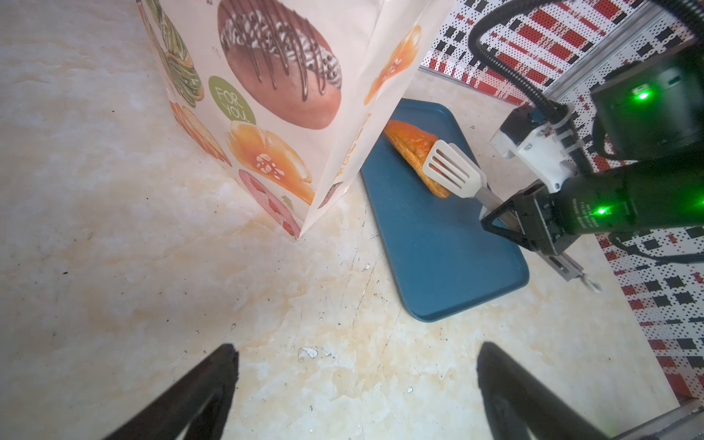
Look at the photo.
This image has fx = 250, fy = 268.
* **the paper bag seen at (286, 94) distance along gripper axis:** 99 millimetres.
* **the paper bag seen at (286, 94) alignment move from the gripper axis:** Left 40 millimetres; up 82 millimetres.
